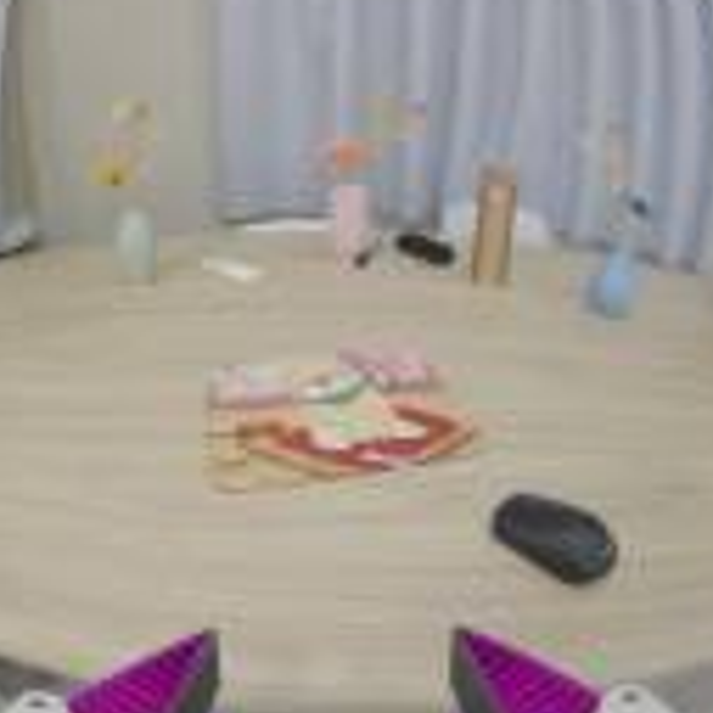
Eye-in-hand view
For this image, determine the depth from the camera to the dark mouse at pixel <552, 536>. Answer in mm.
335 mm.
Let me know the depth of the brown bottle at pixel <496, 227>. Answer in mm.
792 mm.
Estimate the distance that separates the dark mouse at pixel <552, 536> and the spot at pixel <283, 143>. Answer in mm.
1326 mm.
